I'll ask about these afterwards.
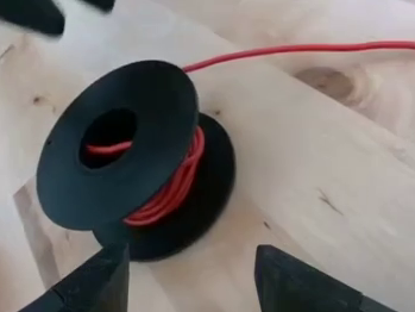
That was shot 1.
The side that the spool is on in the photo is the left.
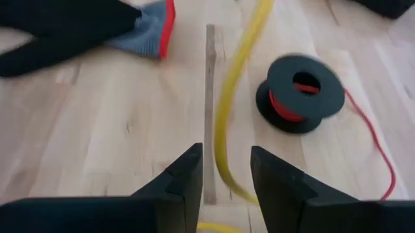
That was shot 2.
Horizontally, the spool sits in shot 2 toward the right.
